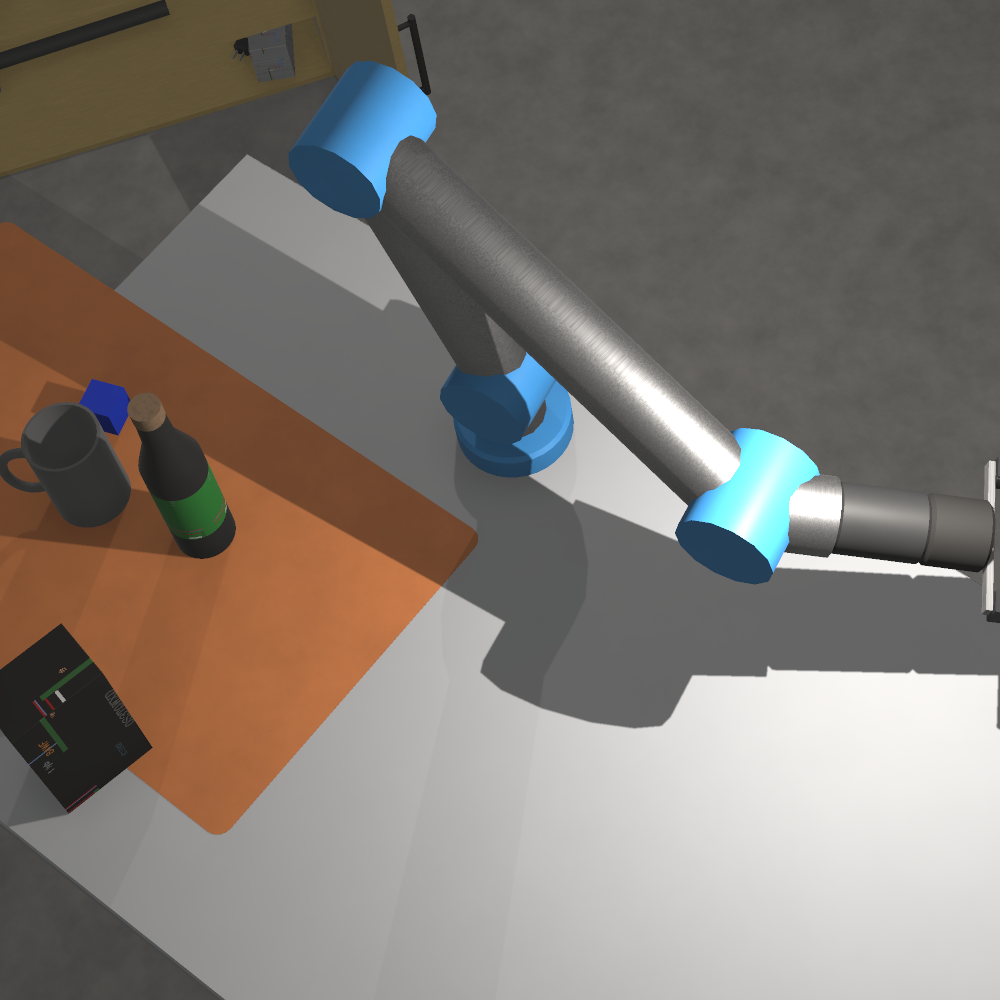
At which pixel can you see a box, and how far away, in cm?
[67,719], 179.1 cm

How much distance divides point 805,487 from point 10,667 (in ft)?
2.269

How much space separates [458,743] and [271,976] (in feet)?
0.866

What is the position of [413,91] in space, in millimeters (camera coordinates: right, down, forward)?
(-71, -335, 1714)

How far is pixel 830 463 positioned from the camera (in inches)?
115.03

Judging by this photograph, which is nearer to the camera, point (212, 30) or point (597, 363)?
point (597, 363)

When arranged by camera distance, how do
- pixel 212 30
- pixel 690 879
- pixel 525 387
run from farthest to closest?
1. pixel 212 30
2. pixel 525 387
3. pixel 690 879

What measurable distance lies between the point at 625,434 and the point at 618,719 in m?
0.310

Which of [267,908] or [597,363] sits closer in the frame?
[597,363]

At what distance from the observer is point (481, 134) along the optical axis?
10.750 feet

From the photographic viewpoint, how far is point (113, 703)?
1.824m

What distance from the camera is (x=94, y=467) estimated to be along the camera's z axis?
1.973m

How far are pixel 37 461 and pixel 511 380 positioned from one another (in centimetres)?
47.0

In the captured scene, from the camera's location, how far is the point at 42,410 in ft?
6.519

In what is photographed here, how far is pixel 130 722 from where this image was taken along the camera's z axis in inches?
73.46

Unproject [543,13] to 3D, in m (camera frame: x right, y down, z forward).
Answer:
(0.070, -0.788, 3.384)

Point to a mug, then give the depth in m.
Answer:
(78, 484), 1.977 m

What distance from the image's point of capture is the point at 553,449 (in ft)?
6.566

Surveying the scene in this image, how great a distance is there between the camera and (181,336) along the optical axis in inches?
84.53
